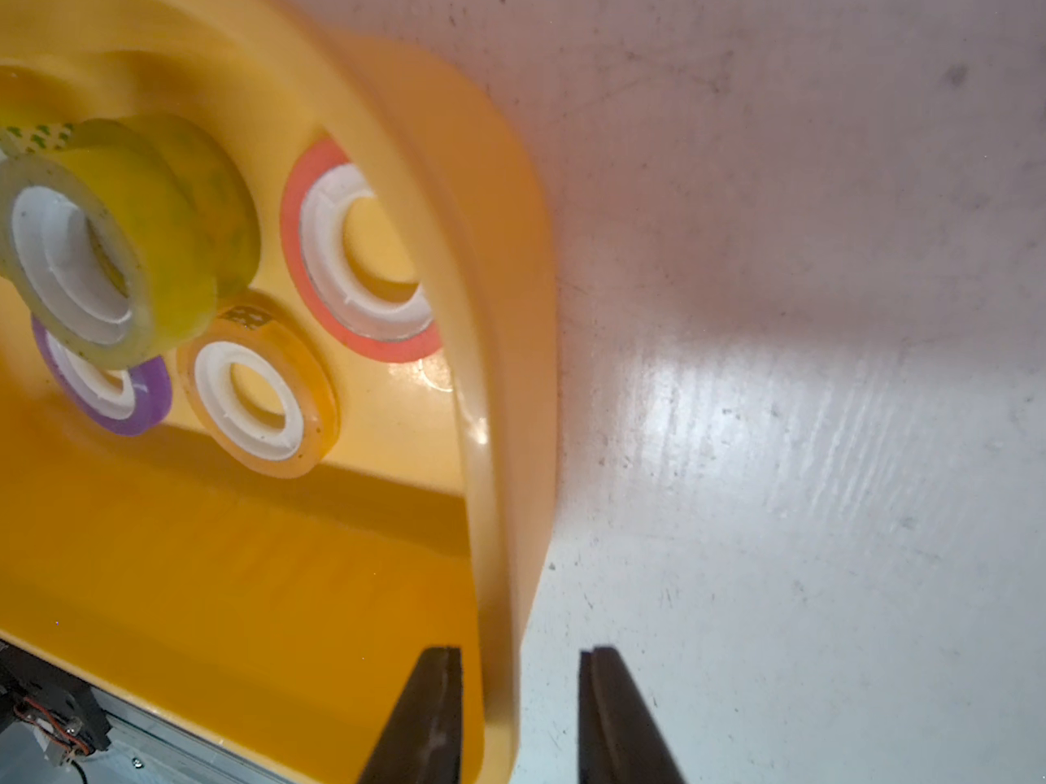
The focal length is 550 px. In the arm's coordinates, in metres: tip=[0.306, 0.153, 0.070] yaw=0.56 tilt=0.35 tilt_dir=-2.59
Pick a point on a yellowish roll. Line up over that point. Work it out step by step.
Yellowish roll: at (114, 209)
Where the gripper would land: (616, 473)
Offset right in the picture ≈ -0.115 m
Offset up in the picture ≈ 0.061 m
Picture right, in the arm's axes = (cos(yaw), sin(yaw)) = (cos(0.56), sin(0.56)) = (0.847, 0.531)
Picture up, in the arm's axes = (-sin(yaw), cos(yaw)) = (-0.531, 0.847)
Move = offset right × picture right + offset up × picture up = -0.115 × (0.847, 0.531) + 0.061 × (-0.531, 0.847) = (-0.130, -0.009) m
Goal = tip + move = (0.306, 0.153) + (-0.130, -0.009) = (0.176, 0.144) m
Distance to move = √((-0.130)² + (-0.009)²) = 0.130 m
Lined up before the move (within 0.02 m)? 0.130 ≥ 0.02, so no
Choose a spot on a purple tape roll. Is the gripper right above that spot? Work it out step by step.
Purple tape roll: at (130, 408)
Where the gripper would land: (616, 473)
Offset right in the picture ≈ -0.174 m
Offset up in the picture ≈ -0.012 m, ignoring height (the point only appears above the landing spot because of the viewpoint)
Picture right, in the arm's axes = (cos(yaw), sin(yaw)) = (cos(0.56), sin(0.56)) = (0.847, 0.531)
Picture up, in the arm's axes = (-sin(yaw), cos(yaw)) = (-0.531, 0.847)
Move = offset right × picture right + offset up × picture up = -0.174 × (0.847, 0.531) + (-0.012) × (-0.531, 0.847) = (-0.141, -0.103) m
Goal = tip + move = (0.306, 0.153) + (-0.141, -0.103) = (0.165, 0.050) m
Distance to move = √((-0.141)² + (-0.103)²) = 0.175 m
Lined up (within 0.02 m)? 0.175 ≥ 0.02, so no
